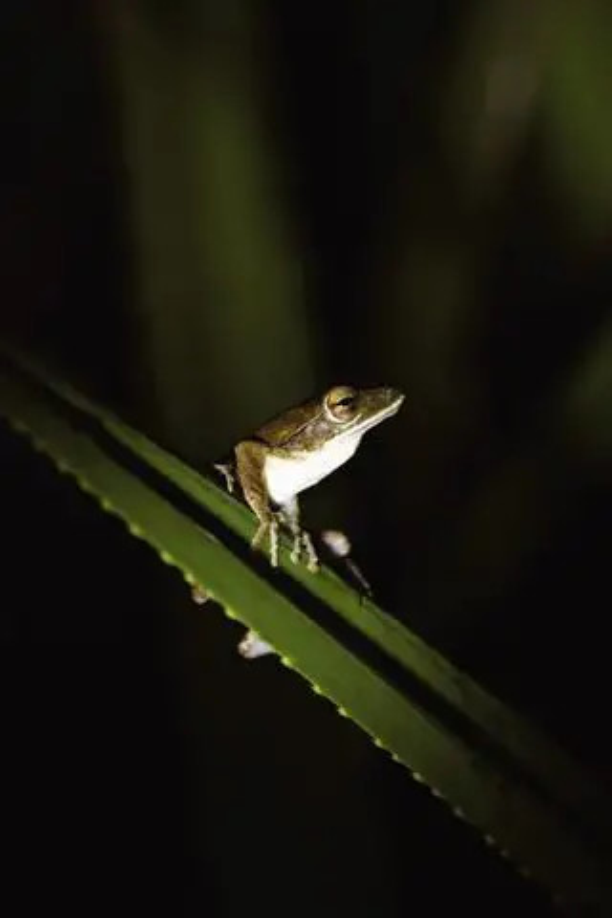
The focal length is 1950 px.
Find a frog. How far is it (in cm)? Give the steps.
Location: (303, 459)
Endpoints: (251, 546), (373, 387)
Apparent size = √((373 − 251)² + (546 − 387)²) = 200 px
Physical size ≈ 4.4 cm
Depth = focal length × physical size ÷ apparent size = 1950 × 4.4 ÷ 200 = 42.9 cm
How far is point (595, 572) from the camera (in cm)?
54.8
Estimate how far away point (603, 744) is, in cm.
52.5
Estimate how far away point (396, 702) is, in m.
0.300
